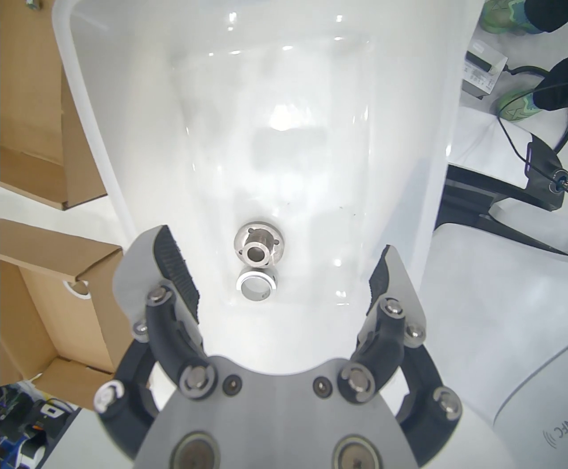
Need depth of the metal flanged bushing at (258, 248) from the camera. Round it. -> Approximately 22 cm
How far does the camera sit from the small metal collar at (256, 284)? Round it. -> Approximately 26 cm
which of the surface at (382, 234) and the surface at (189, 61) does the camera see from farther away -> The surface at (382, 234)
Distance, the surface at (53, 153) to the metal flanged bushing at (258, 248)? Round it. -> Approximately 25 cm
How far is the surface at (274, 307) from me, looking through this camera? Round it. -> Approximately 28 cm
